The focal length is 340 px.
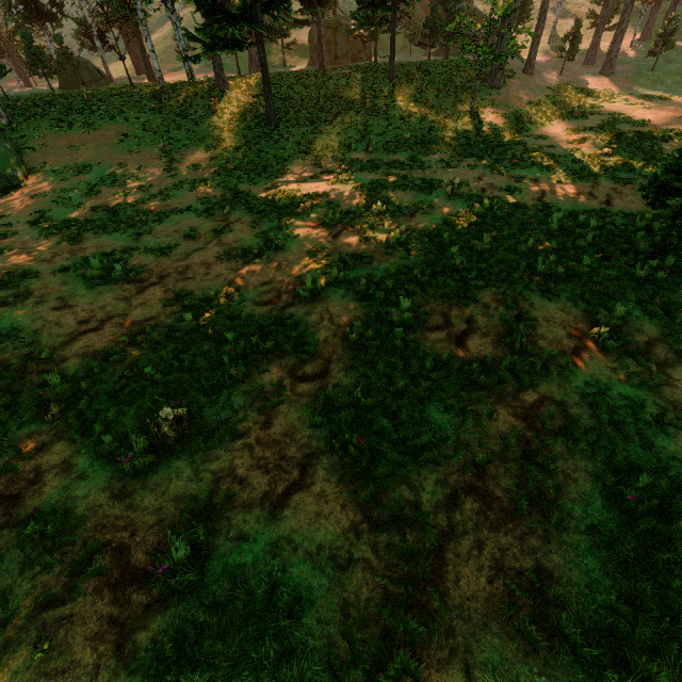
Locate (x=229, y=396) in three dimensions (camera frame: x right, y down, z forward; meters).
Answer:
(-2.07, 1.04, 6.34)

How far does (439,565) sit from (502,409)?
2732 millimetres

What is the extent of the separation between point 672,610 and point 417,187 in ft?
44.7

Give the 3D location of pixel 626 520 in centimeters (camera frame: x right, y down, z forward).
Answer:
(357, 225, 427)

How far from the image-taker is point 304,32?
148ft

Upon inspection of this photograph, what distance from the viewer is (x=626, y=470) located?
15.2 feet

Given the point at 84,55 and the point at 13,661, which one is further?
the point at 84,55

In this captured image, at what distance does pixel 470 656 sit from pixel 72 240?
15311 millimetres

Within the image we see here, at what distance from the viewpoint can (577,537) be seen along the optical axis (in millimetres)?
4195

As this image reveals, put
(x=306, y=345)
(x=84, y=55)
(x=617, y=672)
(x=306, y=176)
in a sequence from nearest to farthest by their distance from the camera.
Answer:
(x=617, y=672), (x=306, y=345), (x=306, y=176), (x=84, y=55)

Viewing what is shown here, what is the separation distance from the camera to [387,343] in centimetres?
708

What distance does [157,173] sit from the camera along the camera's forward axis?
17.0 metres

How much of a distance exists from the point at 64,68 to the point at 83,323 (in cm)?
3492

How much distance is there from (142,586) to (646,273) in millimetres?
11465

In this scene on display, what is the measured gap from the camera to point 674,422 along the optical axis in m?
5.30

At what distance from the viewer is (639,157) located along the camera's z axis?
580 inches

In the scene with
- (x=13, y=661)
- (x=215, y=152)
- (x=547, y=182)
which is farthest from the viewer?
(x=215, y=152)

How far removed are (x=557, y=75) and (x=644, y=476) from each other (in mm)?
38207

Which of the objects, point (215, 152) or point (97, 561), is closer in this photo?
point (97, 561)

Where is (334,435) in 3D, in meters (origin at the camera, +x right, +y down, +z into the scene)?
(-0.11, 1.52, 5.50)

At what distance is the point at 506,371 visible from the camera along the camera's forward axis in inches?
252

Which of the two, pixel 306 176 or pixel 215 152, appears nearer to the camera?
pixel 306 176

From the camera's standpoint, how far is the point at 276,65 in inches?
1603
